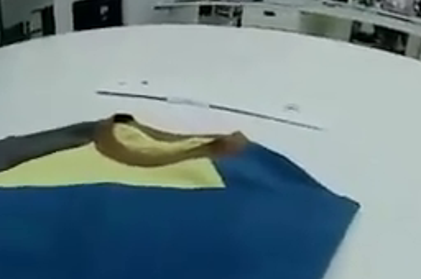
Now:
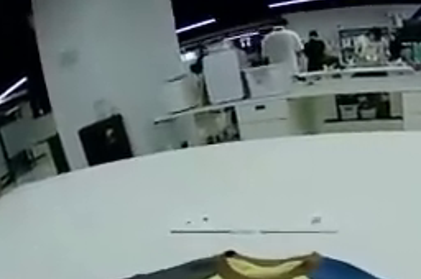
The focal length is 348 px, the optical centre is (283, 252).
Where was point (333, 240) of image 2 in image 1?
[305, 137]
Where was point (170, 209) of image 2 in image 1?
[111, 69]
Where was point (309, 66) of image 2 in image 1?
out of view
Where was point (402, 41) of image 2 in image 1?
out of view
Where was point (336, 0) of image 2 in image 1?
out of view
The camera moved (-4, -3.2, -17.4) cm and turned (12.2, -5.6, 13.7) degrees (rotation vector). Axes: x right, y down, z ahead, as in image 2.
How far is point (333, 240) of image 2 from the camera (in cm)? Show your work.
Match in image 1: (305, 137)
Lens distortion: too large to triangulate
Estimated depth ≈ 48.5 cm
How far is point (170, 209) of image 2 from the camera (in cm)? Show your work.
Match in image 1: (111, 69)
Lens distortion: too large to triangulate
Estimated depth ≈ 69.2 cm
